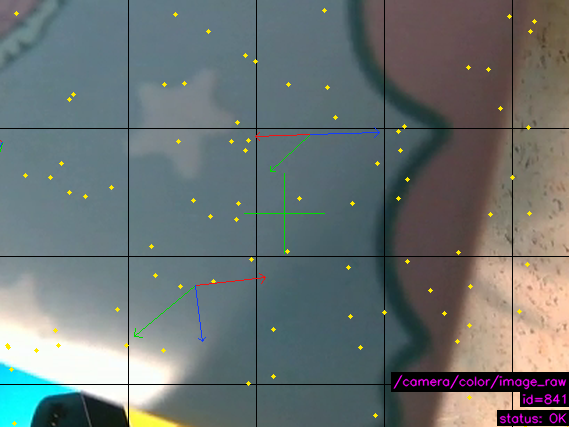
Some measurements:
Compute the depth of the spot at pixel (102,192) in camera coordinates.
about 51 mm
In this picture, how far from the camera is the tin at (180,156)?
about 49 mm
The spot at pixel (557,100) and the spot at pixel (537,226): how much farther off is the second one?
about 31 mm
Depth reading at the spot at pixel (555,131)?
about 174 mm
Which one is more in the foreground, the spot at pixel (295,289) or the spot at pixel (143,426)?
the spot at pixel (295,289)
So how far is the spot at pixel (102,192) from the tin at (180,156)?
about 8 mm
